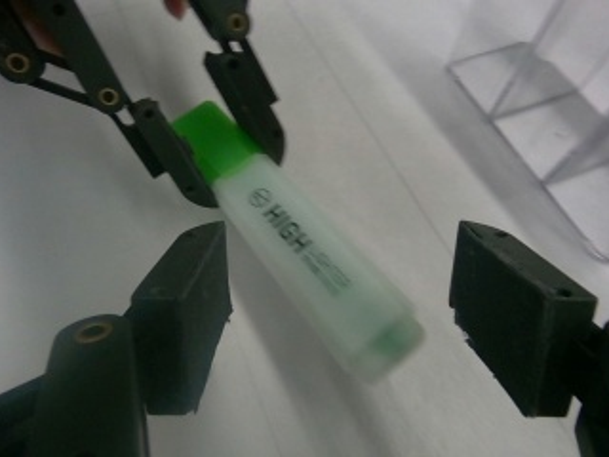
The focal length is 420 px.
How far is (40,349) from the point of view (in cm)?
15.0

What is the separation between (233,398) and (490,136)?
0.545 feet

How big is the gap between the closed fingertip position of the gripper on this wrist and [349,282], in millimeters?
11

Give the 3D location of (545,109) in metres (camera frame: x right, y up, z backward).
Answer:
(0.123, 0.061, -0.210)

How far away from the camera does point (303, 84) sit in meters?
0.21

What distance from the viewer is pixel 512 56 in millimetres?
228

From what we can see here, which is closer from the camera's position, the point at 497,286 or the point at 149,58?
the point at 497,286

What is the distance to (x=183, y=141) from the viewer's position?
146 mm

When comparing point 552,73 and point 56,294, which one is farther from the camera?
point 552,73

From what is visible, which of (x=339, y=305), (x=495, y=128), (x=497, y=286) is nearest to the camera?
(x=497, y=286)

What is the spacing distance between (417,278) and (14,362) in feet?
0.50

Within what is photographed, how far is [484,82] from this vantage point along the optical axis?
0.22m

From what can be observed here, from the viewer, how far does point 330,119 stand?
0.20 metres

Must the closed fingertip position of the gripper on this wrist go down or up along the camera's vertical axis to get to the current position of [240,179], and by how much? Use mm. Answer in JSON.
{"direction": "up", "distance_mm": 23}

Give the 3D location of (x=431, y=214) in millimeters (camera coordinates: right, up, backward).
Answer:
(55, 6, -180)

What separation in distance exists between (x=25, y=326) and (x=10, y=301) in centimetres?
1.3

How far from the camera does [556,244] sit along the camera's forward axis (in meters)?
0.17

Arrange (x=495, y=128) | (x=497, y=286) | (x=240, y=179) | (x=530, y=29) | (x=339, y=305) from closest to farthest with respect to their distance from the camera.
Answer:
(x=497, y=286), (x=339, y=305), (x=240, y=179), (x=495, y=128), (x=530, y=29)

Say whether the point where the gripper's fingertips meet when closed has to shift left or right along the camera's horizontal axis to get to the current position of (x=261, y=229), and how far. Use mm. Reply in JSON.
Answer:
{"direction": "left", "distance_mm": 22}

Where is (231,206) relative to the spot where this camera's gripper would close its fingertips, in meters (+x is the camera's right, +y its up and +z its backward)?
(-0.033, 0.014, -0.026)

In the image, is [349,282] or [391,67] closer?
[349,282]

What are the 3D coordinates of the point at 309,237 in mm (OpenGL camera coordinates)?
(1, -3, -124)

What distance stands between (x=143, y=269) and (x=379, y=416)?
105 millimetres

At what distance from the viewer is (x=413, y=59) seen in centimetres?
22.4

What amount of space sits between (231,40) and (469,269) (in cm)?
10.0

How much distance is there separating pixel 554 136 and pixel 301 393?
0.559 feet

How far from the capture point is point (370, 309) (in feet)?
0.37
